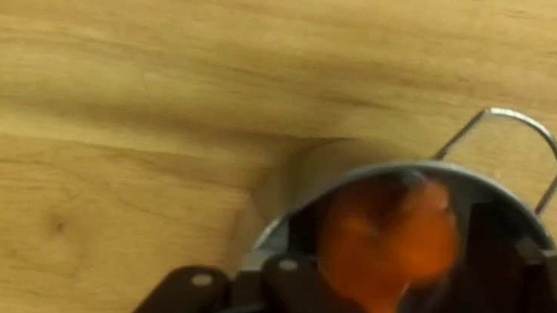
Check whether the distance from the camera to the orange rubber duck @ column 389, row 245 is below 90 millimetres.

nope

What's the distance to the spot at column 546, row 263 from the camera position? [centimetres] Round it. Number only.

12

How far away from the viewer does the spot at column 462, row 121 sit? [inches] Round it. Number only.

8

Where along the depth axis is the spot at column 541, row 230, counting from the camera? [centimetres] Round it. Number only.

15

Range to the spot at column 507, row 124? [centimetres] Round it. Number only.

21

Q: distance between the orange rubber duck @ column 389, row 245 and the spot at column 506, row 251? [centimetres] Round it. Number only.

3

